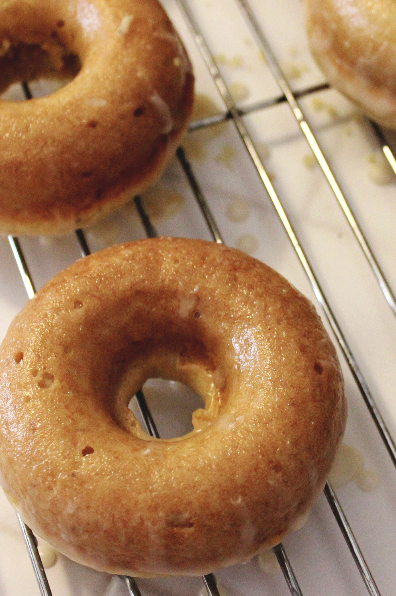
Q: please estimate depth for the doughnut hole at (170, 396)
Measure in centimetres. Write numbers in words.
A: twenty-one centimetres
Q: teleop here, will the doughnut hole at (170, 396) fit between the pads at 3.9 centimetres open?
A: yes
